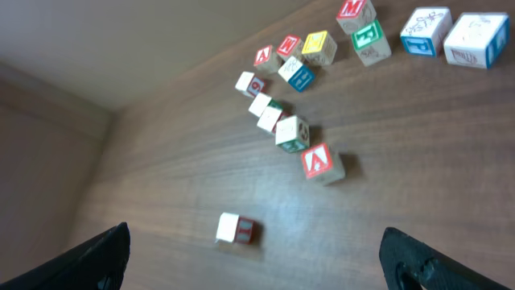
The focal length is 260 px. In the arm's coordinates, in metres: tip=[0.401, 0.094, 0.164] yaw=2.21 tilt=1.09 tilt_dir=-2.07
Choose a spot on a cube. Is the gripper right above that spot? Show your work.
Cube: pixel (476, 40)
Spot straight below the gripper: (387, 268)
Offset right in the picture: about 0.111 m
Offset up in the picture: about 0.157 m
Picture right, in the arm's axes = (cos(yaw), sin(yaw)) = (cos(2.21), sin(2.21)) = (-0.597, 0.803)
Picture up, in the arm's axes = (-sin(yaw), cos(yaw)) = (-0.803, -0.597)
Move = offset right * picture right + offset up * picture up = 0.111 * (-0.597, 0.803) + 0.157 * (-0.803, -0.597) = (-0.192, -0.005) m
Target = tip + move = (0.401, 0.094) + (-0.192, -0.005) = (0.209, 0.089) m
Length of the move = sqrt((-0.192)^2 + (-0.005)^2) = 0.192 m
Lined up (within 0.02 m)? 0.192 >= 0.02, so no
